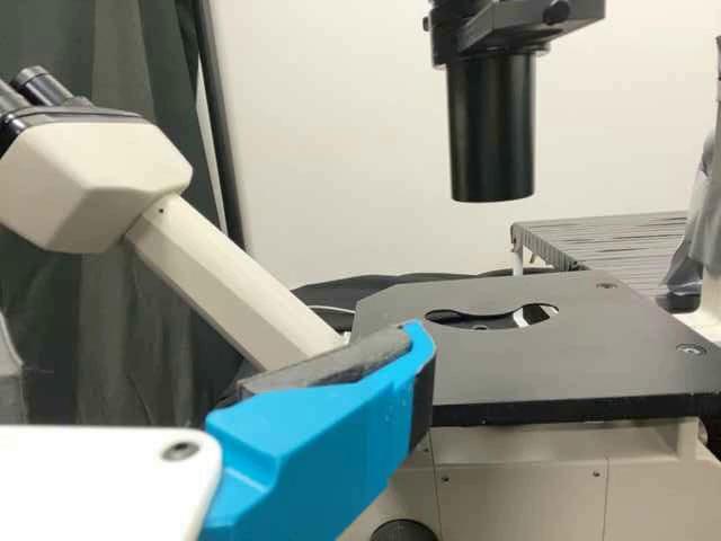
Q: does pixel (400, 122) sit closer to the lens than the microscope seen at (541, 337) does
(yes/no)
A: no
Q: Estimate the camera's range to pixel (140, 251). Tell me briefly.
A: Estimated at 0.298 m.
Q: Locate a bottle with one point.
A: The camera can't see the bottle from here.
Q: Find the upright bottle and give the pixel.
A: This photo doesn't show any upright bottle.
